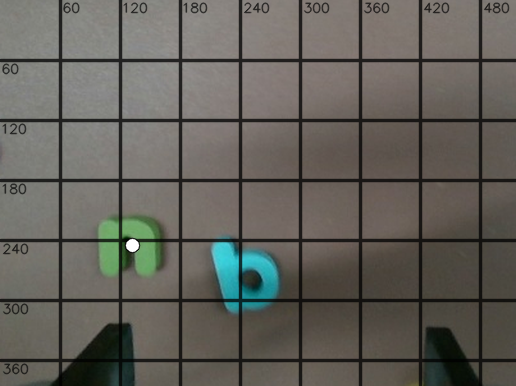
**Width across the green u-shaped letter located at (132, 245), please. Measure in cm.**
2.6

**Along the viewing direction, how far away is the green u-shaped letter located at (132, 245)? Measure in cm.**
21.0

